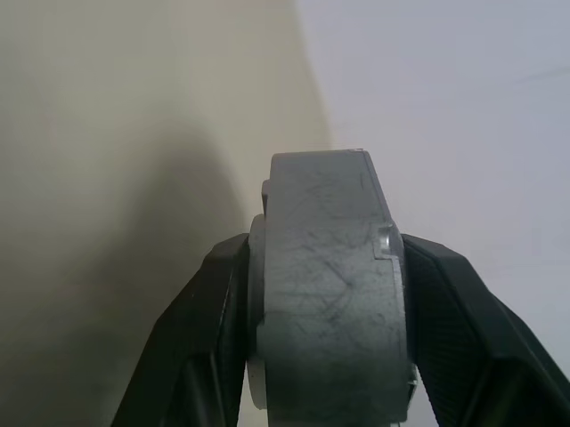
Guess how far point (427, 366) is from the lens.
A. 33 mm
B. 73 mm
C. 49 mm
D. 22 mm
B.
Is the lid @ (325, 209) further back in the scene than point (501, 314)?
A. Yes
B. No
A.
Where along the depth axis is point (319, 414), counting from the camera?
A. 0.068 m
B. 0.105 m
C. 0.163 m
A.
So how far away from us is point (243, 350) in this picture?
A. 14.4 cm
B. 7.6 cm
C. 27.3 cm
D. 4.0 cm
B.
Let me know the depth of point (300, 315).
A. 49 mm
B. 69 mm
B.
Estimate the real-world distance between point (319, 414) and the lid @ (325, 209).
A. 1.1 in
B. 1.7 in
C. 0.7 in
B.
